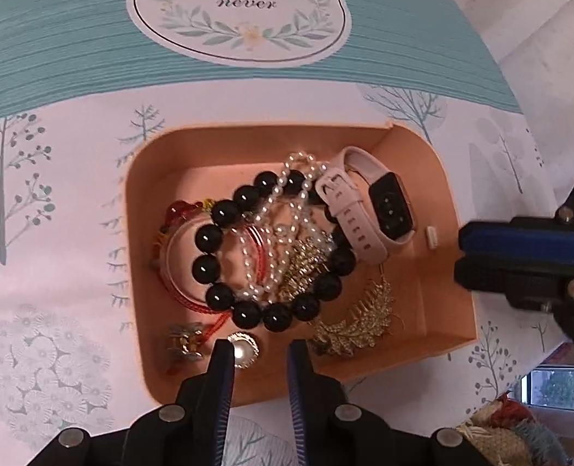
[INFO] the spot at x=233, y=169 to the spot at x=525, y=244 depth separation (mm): 95
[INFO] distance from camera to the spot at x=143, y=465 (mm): 55
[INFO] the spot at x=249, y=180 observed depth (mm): 201
